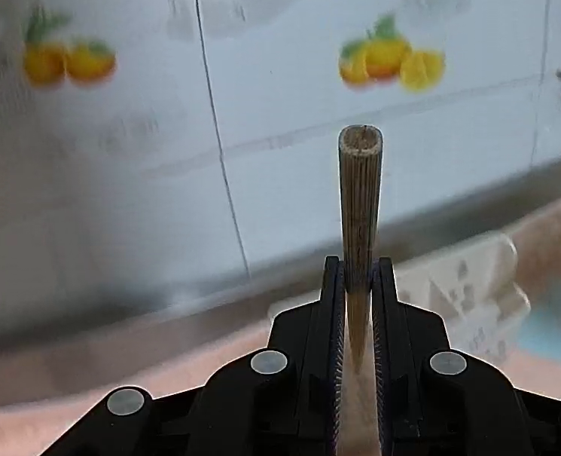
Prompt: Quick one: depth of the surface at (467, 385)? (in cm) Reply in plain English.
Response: I'd estimate 7.0 cm.

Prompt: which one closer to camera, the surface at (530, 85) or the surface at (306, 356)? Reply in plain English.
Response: The surface at (306, 356) is closer.

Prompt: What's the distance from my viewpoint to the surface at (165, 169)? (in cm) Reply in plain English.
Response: It's about 33.1 cm away.

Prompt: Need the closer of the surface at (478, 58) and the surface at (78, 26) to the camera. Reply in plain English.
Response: The surface at (78, 26) sits closer.

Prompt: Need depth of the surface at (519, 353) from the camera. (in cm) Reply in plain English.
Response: About 40.6 cm from the camera.

